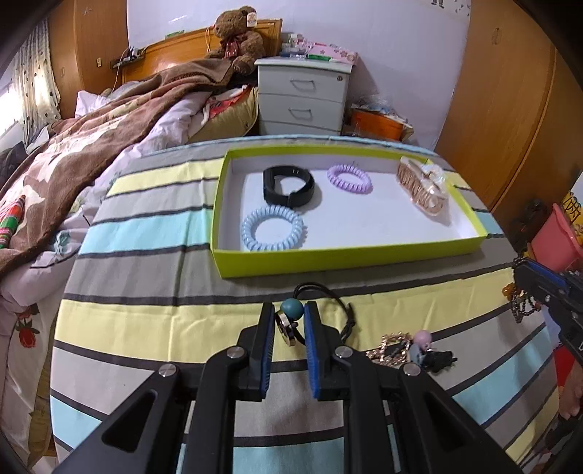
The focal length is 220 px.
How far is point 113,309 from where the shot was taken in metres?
0.143

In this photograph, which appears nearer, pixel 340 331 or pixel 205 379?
pixel 205 379

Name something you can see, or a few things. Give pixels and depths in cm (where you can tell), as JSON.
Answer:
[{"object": "pink-bead charm", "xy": [422, 338], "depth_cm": 13.3}, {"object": "purple coil tie", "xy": [349, 179]}, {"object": "bed", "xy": [91, 146]}, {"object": "lime-green tray", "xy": [350, 255], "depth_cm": 16.1}, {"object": "black-cord necklace", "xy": [292, 309]}, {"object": "light blue coil tie", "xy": [273, 228]}]

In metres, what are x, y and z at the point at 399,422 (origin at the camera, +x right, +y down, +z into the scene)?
(0.037, 0.057, 0.051)

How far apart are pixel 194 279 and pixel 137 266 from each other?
64mm

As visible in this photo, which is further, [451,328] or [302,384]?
[451,328]

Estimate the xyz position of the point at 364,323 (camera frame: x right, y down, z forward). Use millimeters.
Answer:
(56, 54, 153)

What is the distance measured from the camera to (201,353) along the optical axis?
0.438ft

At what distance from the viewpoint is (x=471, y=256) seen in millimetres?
196

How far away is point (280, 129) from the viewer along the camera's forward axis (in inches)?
36.88

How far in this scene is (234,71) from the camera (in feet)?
2.520

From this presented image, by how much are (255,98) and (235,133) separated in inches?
8.64

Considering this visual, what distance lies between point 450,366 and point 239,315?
0.174m

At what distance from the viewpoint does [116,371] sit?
114mm

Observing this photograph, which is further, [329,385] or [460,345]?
[460,345]

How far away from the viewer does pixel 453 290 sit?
0.557 feet

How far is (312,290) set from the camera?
0.552 ft

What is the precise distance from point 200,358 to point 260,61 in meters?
1.014
